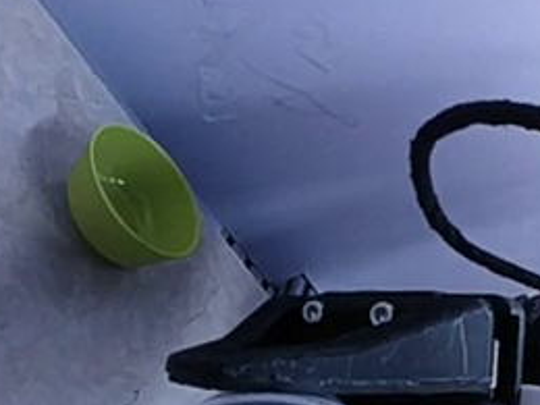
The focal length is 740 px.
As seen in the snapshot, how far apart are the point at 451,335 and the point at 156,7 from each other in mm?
611

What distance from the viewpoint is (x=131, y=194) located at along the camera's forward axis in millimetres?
570

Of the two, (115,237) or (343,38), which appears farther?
(343,38)

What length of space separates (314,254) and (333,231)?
35 mm

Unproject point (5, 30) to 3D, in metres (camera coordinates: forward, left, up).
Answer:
(0.573, 0.218, 0.145)

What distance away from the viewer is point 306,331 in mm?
187

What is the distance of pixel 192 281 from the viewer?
0.61 metres

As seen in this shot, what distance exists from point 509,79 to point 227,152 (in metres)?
0.29

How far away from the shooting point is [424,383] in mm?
158

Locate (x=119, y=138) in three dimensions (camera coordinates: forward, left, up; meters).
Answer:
(0.549, 0.114, 0.049)

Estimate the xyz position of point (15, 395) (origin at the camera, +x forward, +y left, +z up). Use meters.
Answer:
(0.394, 0.146, -0.110)

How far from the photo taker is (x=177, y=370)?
140 millimetres

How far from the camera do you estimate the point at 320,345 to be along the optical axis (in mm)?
153

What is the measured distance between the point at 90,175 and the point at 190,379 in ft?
1.21

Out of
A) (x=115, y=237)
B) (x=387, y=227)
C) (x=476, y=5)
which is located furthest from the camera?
(x=387, y=227)

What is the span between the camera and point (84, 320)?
478 millimetres

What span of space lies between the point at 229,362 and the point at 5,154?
1.326 ft

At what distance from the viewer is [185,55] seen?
0.73 metres

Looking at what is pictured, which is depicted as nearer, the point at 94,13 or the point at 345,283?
the point at 94,13

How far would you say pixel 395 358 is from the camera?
15.6 cm

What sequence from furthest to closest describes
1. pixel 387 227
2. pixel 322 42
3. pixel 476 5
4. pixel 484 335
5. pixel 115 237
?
pixel 387 227, pixel 322 42, pixel 476 5, pixel 115 237, pixel 484 335

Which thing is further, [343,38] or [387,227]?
[387,227]

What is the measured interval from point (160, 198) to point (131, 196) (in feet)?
0.07
